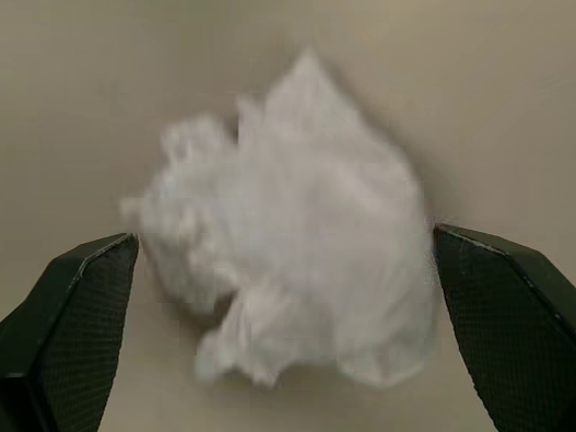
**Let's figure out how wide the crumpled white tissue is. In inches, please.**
approx. 2.6 in

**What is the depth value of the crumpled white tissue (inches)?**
approx. 3.9 in

